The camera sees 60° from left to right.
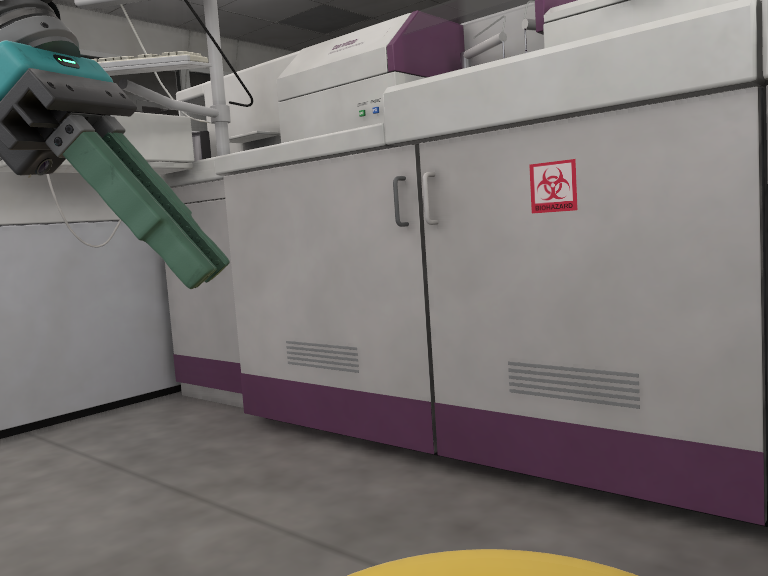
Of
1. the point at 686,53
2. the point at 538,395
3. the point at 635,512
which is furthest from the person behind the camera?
the point at 538,395

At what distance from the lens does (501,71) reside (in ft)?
4.10

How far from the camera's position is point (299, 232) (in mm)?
1689

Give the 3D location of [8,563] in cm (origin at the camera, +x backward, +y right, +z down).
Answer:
(-116.7, -66.1, 48.5)

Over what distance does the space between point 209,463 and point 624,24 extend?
1352mm

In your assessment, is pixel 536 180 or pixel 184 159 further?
pixel 184 159

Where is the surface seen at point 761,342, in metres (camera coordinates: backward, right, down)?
(-1.029, 0.586, 0.085)

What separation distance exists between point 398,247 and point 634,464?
65.2 centimetres

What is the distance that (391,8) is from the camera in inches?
218.89

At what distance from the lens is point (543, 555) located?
0.33 metres

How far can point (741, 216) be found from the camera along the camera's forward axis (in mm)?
1026

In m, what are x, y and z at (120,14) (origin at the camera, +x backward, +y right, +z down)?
(-5.252, -2.088, -2.167)

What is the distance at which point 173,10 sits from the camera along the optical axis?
5244 mm

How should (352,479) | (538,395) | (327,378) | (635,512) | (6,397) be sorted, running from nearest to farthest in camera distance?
(635,512)
(538,395)
(352,479)
(327,378)
(6,397)

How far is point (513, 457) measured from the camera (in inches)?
53.00

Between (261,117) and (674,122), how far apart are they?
1590 millimetres

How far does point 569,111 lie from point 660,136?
16.4 cm

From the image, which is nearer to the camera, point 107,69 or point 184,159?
point 107,69

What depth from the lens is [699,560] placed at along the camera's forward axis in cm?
102.1

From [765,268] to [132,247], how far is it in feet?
6.14

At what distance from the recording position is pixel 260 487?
4.715 ft

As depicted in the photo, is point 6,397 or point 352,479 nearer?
point 352,479

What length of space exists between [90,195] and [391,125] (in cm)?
116.9
